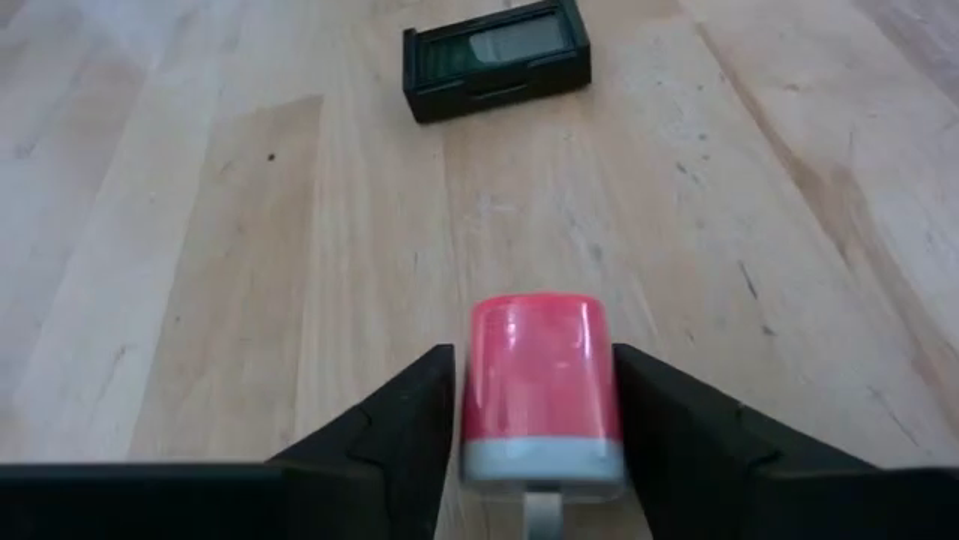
If objects were handed over in order from the top of the image to the bottom, which of the metal prong or the pink charger would be handed over first?
A. the metal prong
B. the pink charger
B
If the photo were flipped upside down, which of the pink charger or the metal prong would end up nearer the bottom edge?
A. the pink charger
B. the metal prong
A
